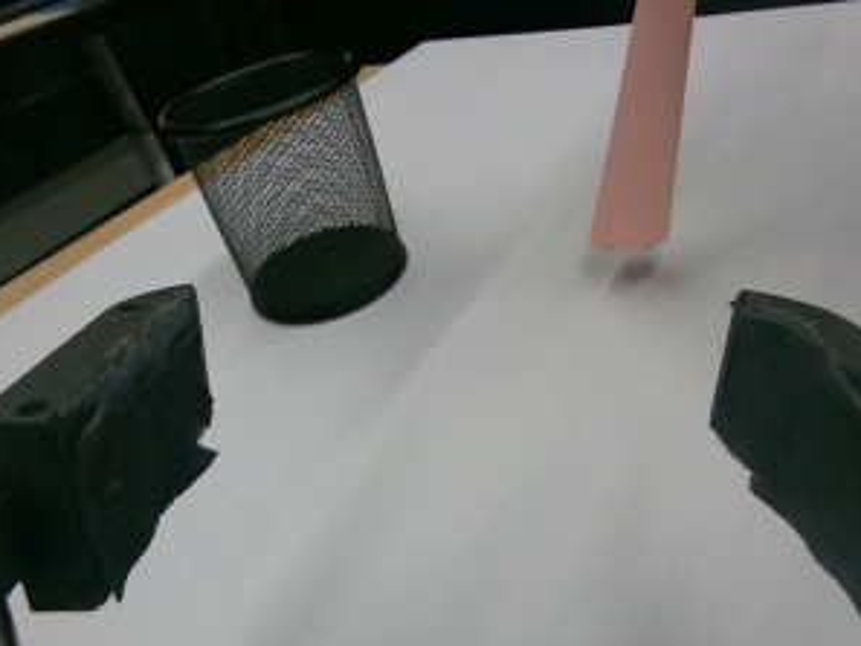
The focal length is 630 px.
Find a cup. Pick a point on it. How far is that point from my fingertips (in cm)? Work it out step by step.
Where the fingertips would meet: at (473, 358), depth ~ 11.2 cm
Cup: at (271, 128), depth ~ 24.4 cm
Forward = object depth - fingertip depth = 24.4 - 11.2 = 13.2 cm
Right of the fingertips ~ -6.7 cm
Down from the fingertips ~ -8.7 cm
Distance = sqrt(forward**2 + right**2 + down**2) = sqrt(13.2**2 + (-6.7)**2 + (-8.7)**2) = 17.2 cm
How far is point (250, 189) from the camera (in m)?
0.263
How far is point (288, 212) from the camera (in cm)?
27.0
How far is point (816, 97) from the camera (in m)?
0.365
